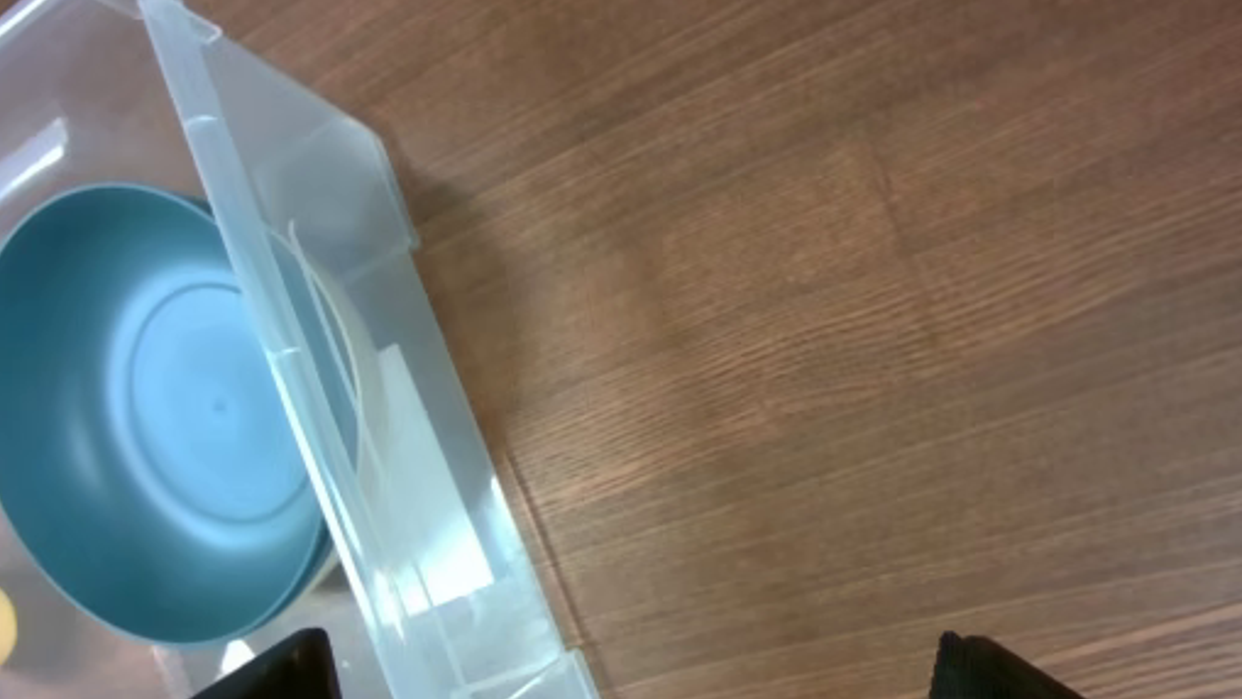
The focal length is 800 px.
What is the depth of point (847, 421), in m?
0.325
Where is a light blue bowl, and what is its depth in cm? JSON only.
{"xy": [143, 465], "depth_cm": 39.4}
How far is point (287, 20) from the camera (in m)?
0.395
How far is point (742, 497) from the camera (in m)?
0.339
